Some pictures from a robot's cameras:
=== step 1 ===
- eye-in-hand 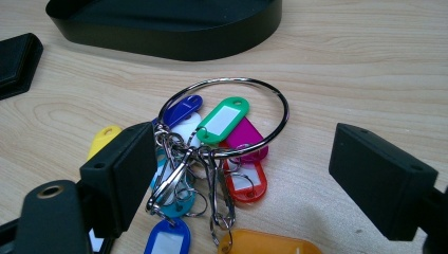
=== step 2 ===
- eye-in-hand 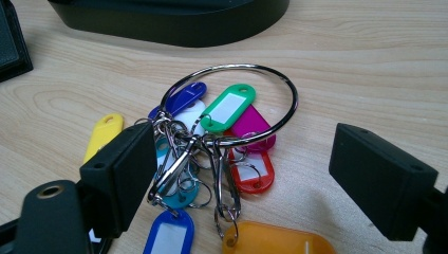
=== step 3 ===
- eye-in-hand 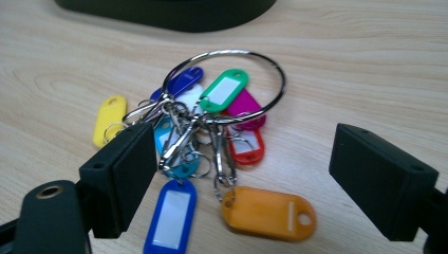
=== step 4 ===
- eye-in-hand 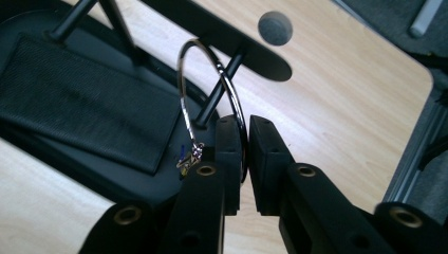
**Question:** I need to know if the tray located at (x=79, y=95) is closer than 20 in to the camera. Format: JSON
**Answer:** {"value": true}

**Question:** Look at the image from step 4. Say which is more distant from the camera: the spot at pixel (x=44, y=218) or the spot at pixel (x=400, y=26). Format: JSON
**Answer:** {"value": "spot at pixel (x=400, y=26)"}

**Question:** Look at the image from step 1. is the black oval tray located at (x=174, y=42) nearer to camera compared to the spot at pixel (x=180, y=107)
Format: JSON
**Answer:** {"value": false}

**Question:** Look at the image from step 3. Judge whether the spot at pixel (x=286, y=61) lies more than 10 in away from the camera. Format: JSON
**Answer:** {"value": false}

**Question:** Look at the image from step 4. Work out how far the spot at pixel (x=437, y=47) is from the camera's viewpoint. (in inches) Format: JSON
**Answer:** {"value_in": 44.8}

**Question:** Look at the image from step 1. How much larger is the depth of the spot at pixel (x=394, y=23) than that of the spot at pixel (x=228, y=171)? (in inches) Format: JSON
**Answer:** {"value_in": 3.1}

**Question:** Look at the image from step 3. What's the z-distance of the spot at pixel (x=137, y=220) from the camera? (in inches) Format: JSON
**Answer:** {"value_in": 5.0}

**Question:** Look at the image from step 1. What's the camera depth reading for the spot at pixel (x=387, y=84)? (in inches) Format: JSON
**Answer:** {"value_in": 6.4}

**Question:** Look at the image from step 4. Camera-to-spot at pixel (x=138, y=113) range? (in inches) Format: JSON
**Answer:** {"value_in": 10.1}

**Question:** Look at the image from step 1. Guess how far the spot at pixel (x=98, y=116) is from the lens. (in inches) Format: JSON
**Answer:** {"value_in": 7.2}

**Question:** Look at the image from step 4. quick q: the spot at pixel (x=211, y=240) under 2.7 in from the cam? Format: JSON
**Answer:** {"value": true}

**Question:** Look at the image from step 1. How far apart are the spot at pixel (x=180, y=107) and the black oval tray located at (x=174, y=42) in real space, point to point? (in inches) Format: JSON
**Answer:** {"value_in": 2.7}

